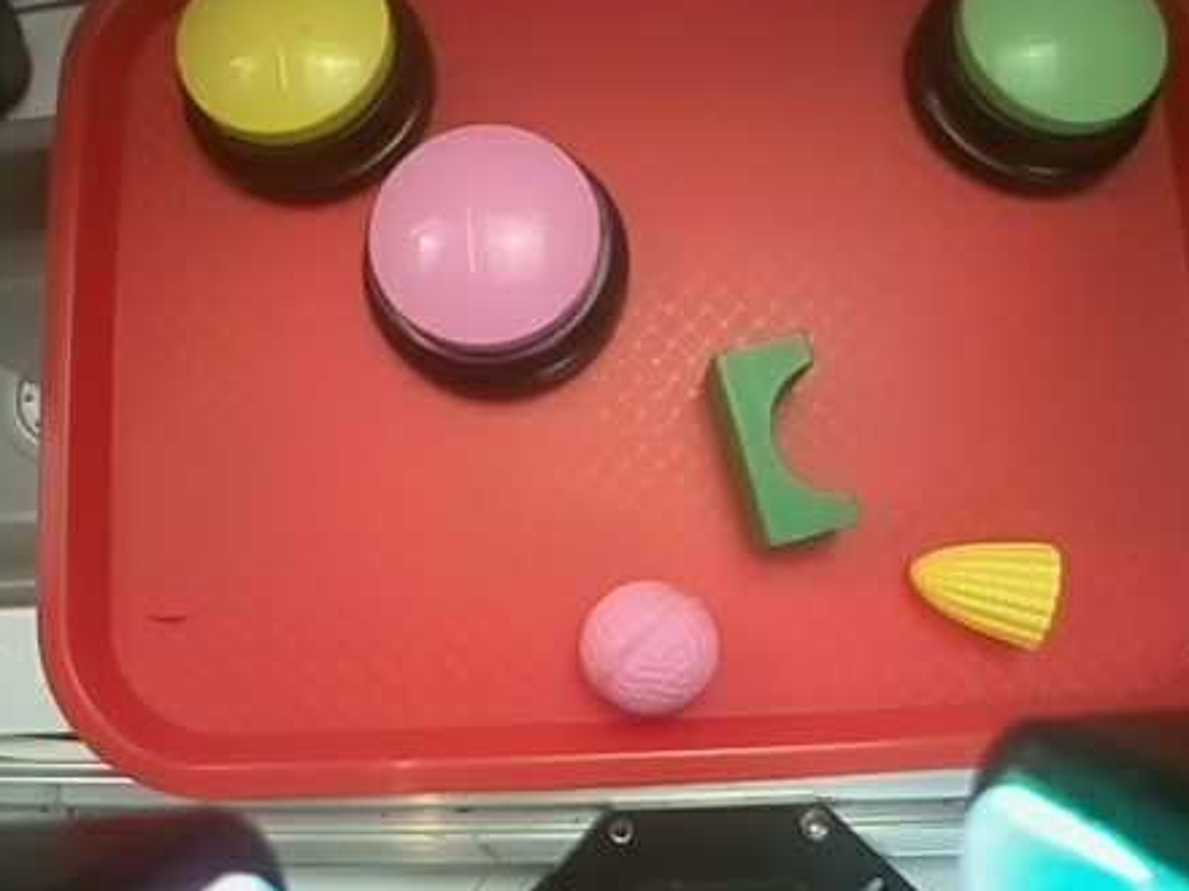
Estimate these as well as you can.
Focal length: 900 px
If you faced the camera, which of your ears, left or right, would be nearer to the green button at (1057, 47)? -> Left.
Which direction, left or right from the camera's perspective, does the pink button at (487, 247) travel if someone pushes it directly toward the green block at (755, 454)? -> Right.
Suppose this photo were printed on window glass so it reads correctly from indoors. Seen from outdoors, is the green button at (1057, 47) to the right or left of the green block at (755, 454)? -> Left.
Which side of the photo, bottom or top, should a crop start from so that the green button at (1057, 47) disappears before the green block at (755, 454)? -> Top.
